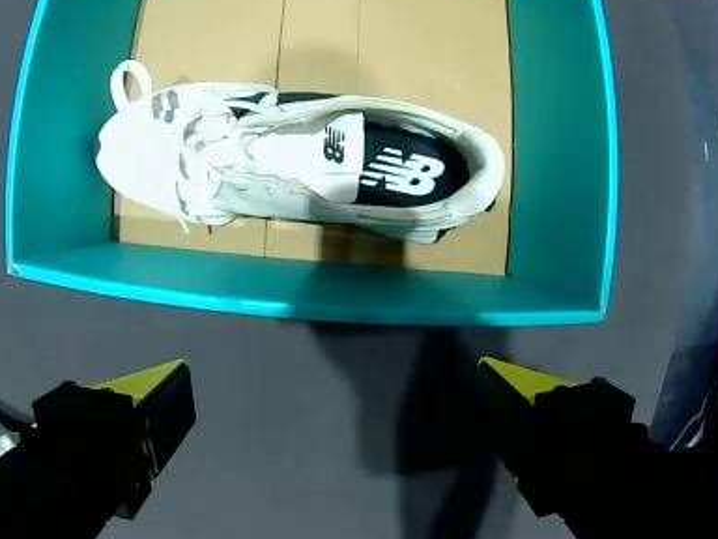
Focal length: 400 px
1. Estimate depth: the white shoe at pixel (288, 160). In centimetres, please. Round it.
About 22 cm from the camera.
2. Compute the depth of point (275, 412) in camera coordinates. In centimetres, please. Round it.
Point (275, 412) sits about 34 cm away.
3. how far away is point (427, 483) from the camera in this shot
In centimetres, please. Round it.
Approximately 37 cm.
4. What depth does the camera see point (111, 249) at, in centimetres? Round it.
It's roughly 27 cm from the lens.
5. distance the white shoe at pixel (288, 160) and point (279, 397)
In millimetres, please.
Straight line: 219 mm.
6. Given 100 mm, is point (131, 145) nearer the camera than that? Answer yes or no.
No.
